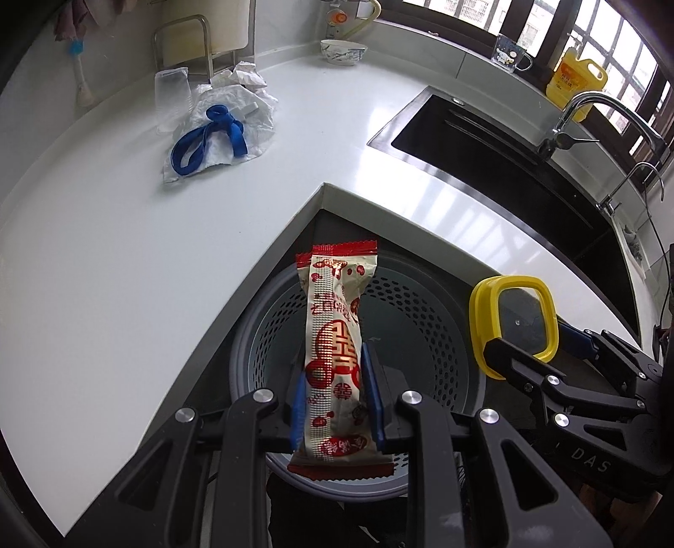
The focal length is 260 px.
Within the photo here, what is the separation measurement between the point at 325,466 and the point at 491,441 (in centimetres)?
6.0

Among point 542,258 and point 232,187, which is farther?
point 542,258

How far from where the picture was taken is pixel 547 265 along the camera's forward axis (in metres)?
0.243

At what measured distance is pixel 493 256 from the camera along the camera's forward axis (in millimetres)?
230

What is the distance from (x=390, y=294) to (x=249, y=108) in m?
0.291

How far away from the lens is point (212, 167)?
233mm

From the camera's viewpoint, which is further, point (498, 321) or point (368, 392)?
point (498, 321)

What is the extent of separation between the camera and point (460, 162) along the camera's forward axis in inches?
22.50

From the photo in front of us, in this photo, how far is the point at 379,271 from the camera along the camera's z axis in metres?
0.305

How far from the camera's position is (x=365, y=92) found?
385 millimetres

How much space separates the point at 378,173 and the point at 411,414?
24.9 cm

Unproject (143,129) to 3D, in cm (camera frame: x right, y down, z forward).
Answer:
(-31.0, -24.5, 26.9)

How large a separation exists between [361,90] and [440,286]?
38.8cm

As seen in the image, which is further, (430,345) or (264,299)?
(430,345)

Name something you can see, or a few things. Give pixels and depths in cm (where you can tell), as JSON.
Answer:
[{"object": "clear plastic cup", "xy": [171, 99]}, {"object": "yellow-rimmed lid", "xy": [516, 323], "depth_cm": 13.6}, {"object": "white countertop", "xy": [127, 261], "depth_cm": 17.0}, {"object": "grey perforated waste basket", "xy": [421, 304], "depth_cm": 31.8}, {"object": "blue strap", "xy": [226, 121], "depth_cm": 21.3}, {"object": "red-and-cream snack wrapper", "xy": [335, 358], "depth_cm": 9.7}]

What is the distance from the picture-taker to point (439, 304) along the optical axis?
0.295m

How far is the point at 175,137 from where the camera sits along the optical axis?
22.8 cm

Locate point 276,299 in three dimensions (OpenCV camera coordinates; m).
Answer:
(-0.062, 0.017, 0.262)
